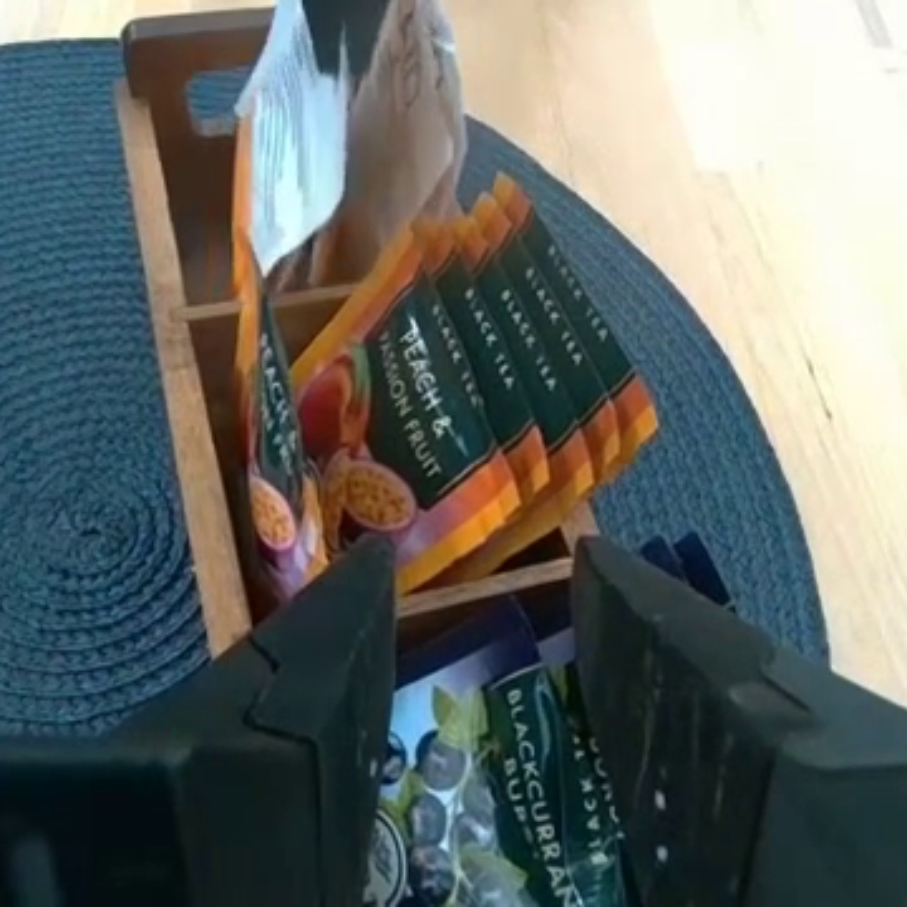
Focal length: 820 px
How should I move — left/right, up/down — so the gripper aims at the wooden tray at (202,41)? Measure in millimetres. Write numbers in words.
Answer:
Left sixty-four millimetres, up eighty-one millimetres.
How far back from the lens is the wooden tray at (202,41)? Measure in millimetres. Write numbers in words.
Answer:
Two hundred three millimetres.
